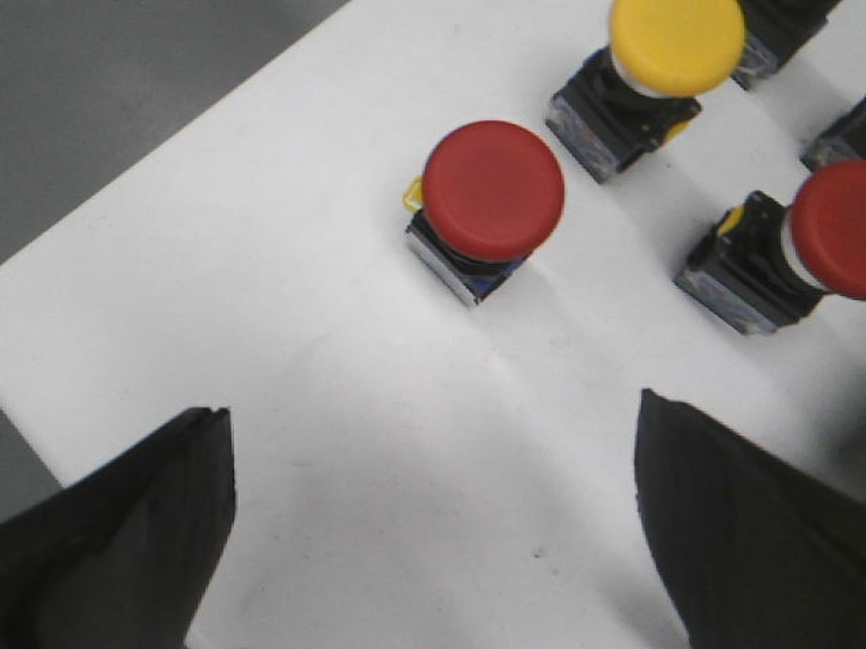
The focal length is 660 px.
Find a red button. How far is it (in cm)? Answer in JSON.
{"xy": [491, 185], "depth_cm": 17.4}
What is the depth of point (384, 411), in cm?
23.6
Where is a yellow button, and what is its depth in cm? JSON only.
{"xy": [678, 47], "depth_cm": 18.3}
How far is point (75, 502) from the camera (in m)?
0.076
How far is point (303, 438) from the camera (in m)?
0.232
